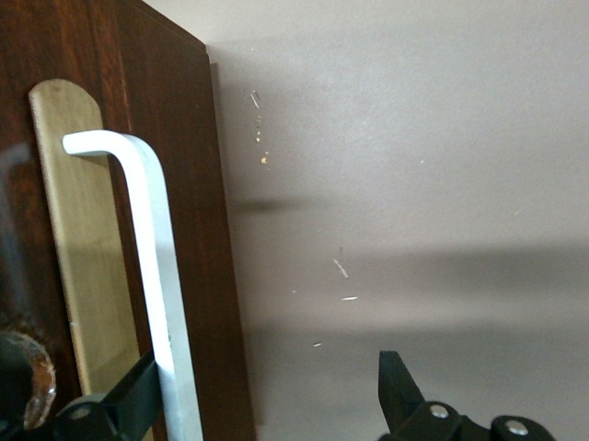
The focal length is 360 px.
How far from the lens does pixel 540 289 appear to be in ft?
0.765

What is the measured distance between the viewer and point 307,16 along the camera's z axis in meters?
0.252

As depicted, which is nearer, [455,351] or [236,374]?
[455,351]

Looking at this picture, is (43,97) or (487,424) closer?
(43,97)

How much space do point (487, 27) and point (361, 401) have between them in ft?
0.912

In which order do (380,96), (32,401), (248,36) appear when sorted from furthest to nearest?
(248,36), (380,96), (32,401)

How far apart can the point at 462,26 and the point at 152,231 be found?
0.741 feet

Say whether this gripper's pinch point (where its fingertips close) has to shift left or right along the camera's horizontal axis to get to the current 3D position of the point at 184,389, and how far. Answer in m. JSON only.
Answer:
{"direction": "left", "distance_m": 0.034}

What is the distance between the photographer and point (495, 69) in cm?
22.3

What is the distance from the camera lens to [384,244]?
0.258 metres

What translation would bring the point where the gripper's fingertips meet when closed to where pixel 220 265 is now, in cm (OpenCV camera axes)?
(-4.7, -3.2, 10.2)

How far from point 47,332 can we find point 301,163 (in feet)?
0.619

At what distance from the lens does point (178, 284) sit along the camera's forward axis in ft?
0.453

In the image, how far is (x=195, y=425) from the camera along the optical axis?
0.141m

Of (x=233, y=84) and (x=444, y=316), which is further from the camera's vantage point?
(x=233, y=84)

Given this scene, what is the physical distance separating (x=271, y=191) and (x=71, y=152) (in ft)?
0.516

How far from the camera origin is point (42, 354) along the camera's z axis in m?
0.123

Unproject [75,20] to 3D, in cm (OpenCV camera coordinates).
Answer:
(-9.2, -8.5, 14.7)

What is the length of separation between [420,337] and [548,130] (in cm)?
16.2

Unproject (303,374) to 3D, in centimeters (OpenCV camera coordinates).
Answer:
(0.5, 12.3, 29.0)

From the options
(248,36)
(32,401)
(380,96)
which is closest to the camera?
(32,401)

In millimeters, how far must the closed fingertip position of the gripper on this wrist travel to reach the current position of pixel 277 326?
128

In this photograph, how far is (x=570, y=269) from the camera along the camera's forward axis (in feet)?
0.744

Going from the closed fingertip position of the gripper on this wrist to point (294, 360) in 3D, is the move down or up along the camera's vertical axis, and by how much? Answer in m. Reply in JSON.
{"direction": "down", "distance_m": 0.049}

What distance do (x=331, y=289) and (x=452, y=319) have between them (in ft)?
0.289

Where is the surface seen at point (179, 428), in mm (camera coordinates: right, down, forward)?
(-44, 77, 133)

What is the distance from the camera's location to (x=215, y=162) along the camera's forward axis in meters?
0.271
